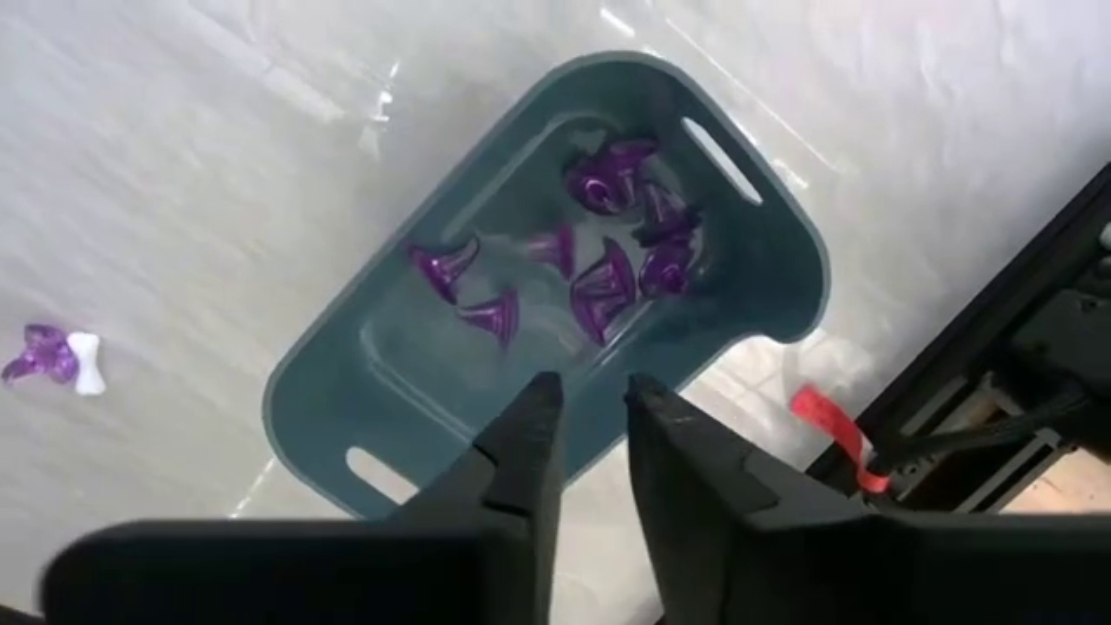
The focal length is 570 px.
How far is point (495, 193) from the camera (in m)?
0.197
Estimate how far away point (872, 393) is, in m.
0.238
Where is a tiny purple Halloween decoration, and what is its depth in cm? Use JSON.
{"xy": [445, 266], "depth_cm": 20.5}
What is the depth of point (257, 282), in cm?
20.5
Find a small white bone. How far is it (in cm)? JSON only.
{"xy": [82, 341], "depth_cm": 20.7}
